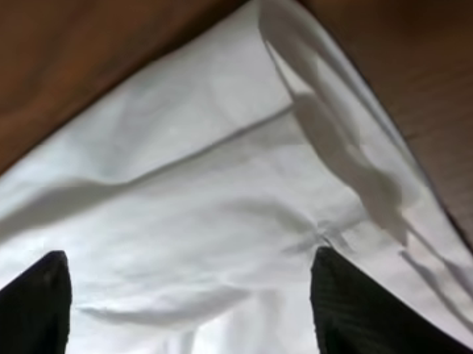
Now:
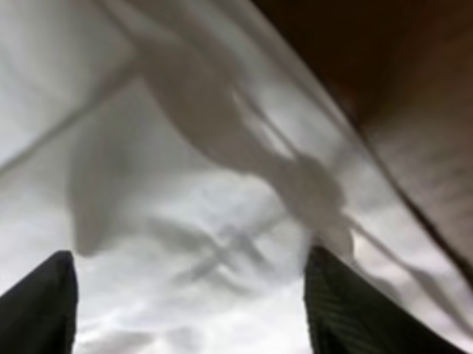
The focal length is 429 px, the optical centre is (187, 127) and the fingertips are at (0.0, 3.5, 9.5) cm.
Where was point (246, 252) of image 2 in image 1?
[336, 239]
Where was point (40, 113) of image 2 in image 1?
[219, 128]
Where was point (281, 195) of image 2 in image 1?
[364, 203]
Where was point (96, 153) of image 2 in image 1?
[253, 155]
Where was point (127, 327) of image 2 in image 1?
[234, 283]
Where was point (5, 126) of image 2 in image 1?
[195, 133]
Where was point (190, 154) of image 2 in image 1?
[313, 164]
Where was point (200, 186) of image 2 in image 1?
[314, 188]
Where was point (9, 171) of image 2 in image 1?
[191, 161]
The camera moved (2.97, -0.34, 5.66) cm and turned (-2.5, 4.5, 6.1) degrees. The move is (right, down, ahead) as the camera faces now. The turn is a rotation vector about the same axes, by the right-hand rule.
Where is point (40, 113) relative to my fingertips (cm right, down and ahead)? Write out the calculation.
Same point in image 1: (219, 128)
Lens distortion: small
Without the rotation = (219, 128) rotated by (2.5, -4.5, -6.1) degrees = (184, 108)
Disparity in x = 184 - 40 = 144 px
Pixels from centre = 184 - 187 = -3 px
Depth = (focal length · move right - pixels from centre · move ahead) / disparity = (429 · 2.97 - (-3) · 5.66) / 144 = (1274.13 - (-16.98)) / 144 = 1291.11 / 144 = 9.0 cm
Right of the camera = (x - centre x) · depth / focal length = (40 - 187) · 9.0 / 429 = -3.1 cm
Down from the camera = (y - centre y) · depth / focal length = (113 - 127) · 9.0 / 429 = -0.3 cm
Offset = (right, down, depth) - fingertips = (-3.1, -0.3, 9.0) - (0.0, 3.5, 9.5) = (-3.1, -3.8, -0.5) cm
Is that point where the fingertips would close? no
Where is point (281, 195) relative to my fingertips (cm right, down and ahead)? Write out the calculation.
Same point in image 1: (364, 203)
Lens distortion: small
Without the rotation = (364, 203) rotated by (2.5, -4.5, -6.1) degrees = (331, 165)
Disparity in x = 331 - 281 = 50 px
Pixels from centre = 331 - 187 = 144 px
Depth = (focal length · move right - pixels from centre · move ahead) / disparity = (429 · 2.97 - 144 · 5.66) / 50 = (1274.13 - 815.04) / 50 = 459.09 / 50 = 9.2 cm
Right of the camera = (x - centre x) · depth / focal length = (281 - 187) · 9.2 / 429 = 2.0 cm
Down from the camera = (y - centre y) · depth / focal length = (195 - 127) · 9.2 / 429 = 1.5 cm
Offset = (right, down, depth) - fingertips = (2.0, 1.5, 9.2) - (0.0, 3.5, 9.5) = (2.0, -2.0, -0.3) cm
Is that point where the fingertips would close? no
